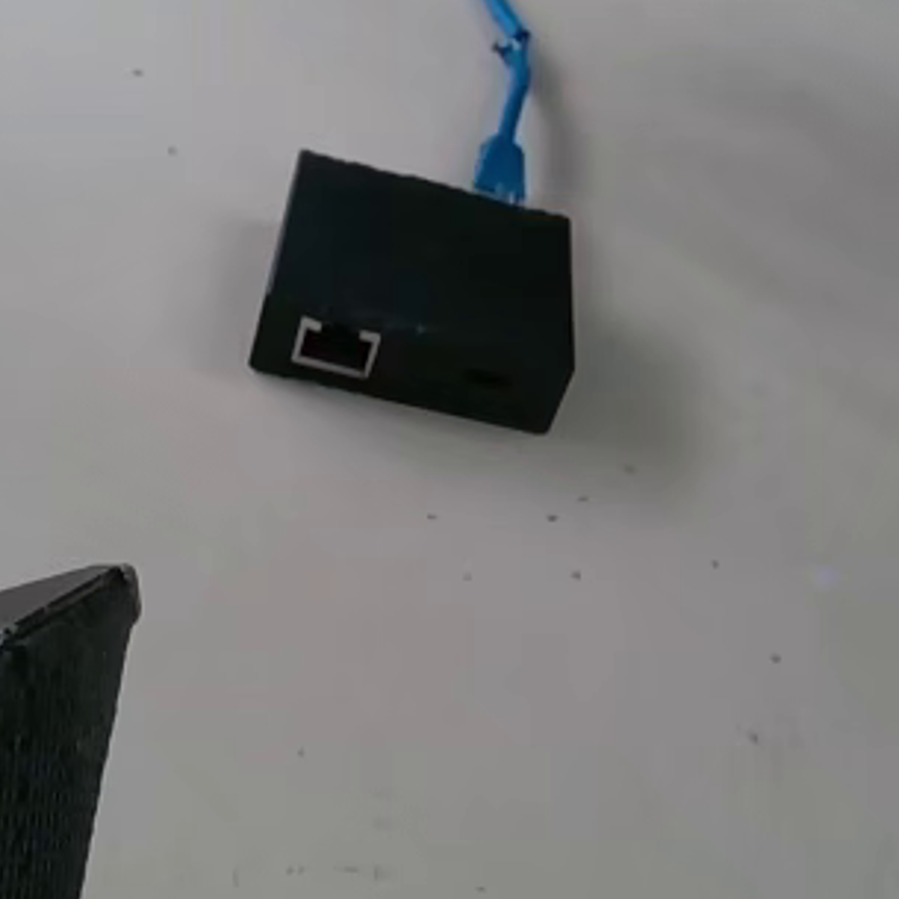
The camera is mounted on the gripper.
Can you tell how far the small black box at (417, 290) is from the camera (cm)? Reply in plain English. The range from the camera to the small black box at (417, 290) is 21.8 centimeters.
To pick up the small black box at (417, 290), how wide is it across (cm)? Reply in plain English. A gripper closing on the small black box at (417, 290) needs an opening of about 5.7 centimeters.
